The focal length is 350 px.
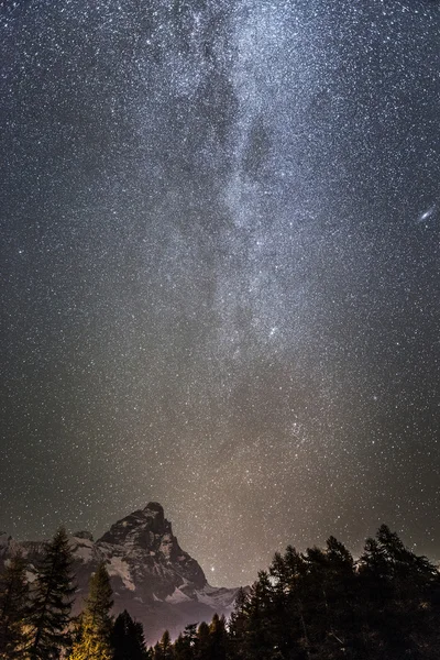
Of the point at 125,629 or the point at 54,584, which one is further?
the point at 125,629

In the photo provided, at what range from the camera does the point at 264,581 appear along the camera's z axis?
112 ft

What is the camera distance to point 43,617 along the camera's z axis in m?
20.3

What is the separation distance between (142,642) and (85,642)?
68.3 ft

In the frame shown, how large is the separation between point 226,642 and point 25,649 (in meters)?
26.9

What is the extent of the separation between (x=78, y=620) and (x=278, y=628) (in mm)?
15554

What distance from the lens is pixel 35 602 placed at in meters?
20.8

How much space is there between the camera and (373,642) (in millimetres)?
25344

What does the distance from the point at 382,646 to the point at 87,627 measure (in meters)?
21.8

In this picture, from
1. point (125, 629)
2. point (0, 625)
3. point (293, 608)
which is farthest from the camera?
point (125, 629)

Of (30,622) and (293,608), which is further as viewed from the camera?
(293,608)

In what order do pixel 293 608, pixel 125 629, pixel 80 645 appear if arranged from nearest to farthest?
pixel 80 645, pixel 293 608, pixel 125 629

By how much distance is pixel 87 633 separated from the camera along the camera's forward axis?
26.9 m

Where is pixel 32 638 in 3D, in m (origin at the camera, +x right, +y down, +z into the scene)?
(-10.68, 17.56, 20.19)

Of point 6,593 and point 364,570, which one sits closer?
point 6,593

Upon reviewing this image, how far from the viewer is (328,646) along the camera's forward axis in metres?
26.1

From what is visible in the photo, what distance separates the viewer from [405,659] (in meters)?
23.8

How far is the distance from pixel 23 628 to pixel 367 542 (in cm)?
2687

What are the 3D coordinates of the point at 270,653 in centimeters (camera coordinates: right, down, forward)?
(387, 2502, 2739)

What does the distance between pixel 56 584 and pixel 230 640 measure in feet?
80.6

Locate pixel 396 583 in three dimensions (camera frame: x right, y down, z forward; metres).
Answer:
(14.13, 20.30, 28.39)

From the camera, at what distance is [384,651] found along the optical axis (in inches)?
975

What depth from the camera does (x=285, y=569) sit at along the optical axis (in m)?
32.5
